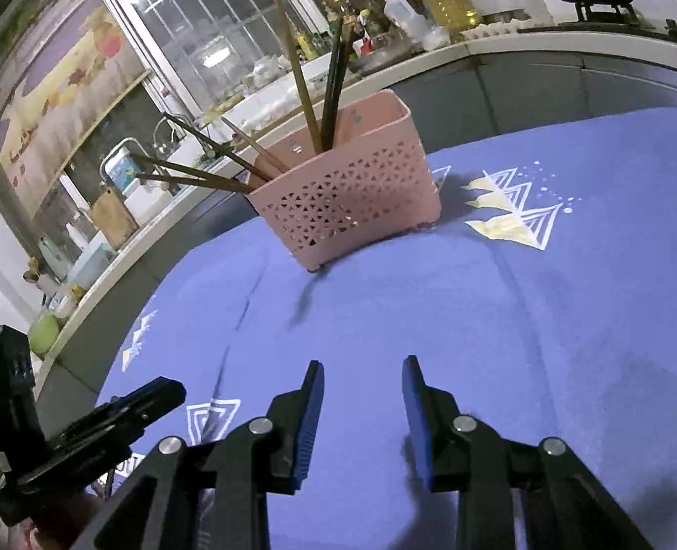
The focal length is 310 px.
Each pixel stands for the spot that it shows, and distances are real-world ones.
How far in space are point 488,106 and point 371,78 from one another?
15.02 inches

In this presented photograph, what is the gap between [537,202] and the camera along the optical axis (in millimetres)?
223

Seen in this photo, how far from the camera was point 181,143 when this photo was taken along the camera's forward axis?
113.5cm

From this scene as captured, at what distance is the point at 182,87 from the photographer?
3.519ft

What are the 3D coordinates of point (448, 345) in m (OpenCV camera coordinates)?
(0.069, 0.045, 0.180)

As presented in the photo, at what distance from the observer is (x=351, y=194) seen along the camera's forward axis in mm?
262

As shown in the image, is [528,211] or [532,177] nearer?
[528,211]

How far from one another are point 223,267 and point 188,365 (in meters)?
0.18

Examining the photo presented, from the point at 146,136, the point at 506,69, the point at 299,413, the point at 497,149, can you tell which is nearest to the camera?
the point at 299,413

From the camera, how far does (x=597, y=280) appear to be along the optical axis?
146 mm

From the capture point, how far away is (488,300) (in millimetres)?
186

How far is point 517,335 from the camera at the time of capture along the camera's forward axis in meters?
0.16

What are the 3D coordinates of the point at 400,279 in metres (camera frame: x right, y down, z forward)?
(0.050, 0.003, 0.243)

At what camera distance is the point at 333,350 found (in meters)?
0.23

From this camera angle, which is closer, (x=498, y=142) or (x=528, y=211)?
(x=528, y=211)

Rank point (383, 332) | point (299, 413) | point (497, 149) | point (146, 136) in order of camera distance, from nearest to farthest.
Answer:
point (299, 413), point (383, 332), point (497, 149), point (146, 136)

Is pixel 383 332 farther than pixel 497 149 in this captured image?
No

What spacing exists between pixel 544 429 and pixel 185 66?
1647 millimetres

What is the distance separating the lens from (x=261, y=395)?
23.1 cm

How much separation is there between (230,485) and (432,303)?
18.3 centimetres

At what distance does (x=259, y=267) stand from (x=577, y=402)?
14.19 inches

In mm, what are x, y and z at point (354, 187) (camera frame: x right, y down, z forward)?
(13, -76, 257)

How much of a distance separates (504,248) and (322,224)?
0.16 meters
